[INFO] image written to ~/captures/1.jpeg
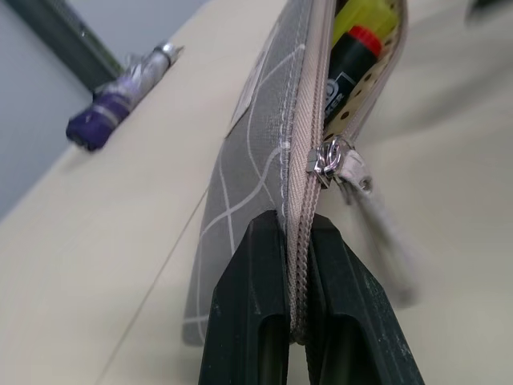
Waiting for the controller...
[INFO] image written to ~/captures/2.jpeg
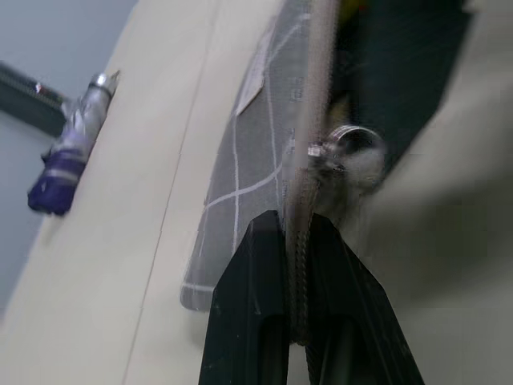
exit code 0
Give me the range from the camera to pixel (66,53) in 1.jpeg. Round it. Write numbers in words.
Eighty centimetres
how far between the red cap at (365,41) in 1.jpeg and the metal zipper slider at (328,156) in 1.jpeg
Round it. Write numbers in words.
Nine centimetres
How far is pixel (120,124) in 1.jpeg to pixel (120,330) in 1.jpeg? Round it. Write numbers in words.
Thirty-seven centimetres
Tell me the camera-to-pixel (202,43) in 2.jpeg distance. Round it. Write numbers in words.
Thirty-four centimetres
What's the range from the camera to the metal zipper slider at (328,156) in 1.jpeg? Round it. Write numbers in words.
Eight centimetres
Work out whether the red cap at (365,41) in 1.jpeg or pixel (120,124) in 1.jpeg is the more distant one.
Pixel (120,124) in 1.jpeg
